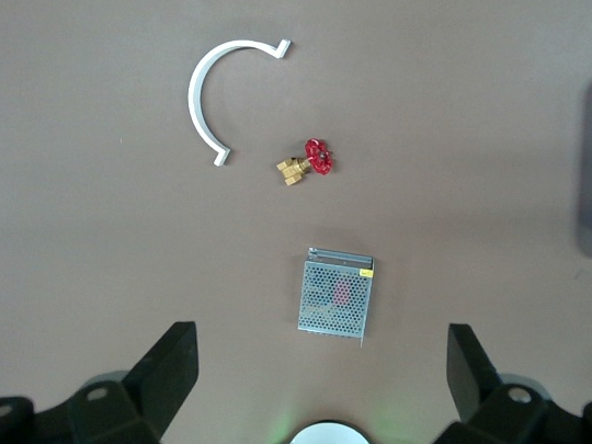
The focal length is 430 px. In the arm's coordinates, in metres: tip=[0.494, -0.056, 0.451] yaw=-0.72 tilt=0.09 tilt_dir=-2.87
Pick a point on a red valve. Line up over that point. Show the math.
Red valve: pixel (317, 149)
Going straight down, the gripper lands at: (358, 177)
Error right in the image ≈ -0.053 m
Error up in the image ≈ 0.044 m
Image right, in the arm's axes = (cos(yaw), sin(yaw)) = (cos(-0.72), sin(-0.72)) = (0.752, -0.659)
Image up, in the arm's axes = (-sin(yaw), cos(yaw)) = (0.659, 0.752)
Move = error right · image right + error up · image up = -0.053 · (0.752, -0.659) + 0.044 · (0.659, 0.752) = (-0.011, 0.068) m
Goal = tip + move = (0.494, -0.056) + (-0.011, 0.068) = (0.483, 0.012) m
Distance to move = √((-0.011)² + 0.068²) = 0.069 m
Lined up already (within 0.02 m)? 0.069 ≥ 0.02, so no
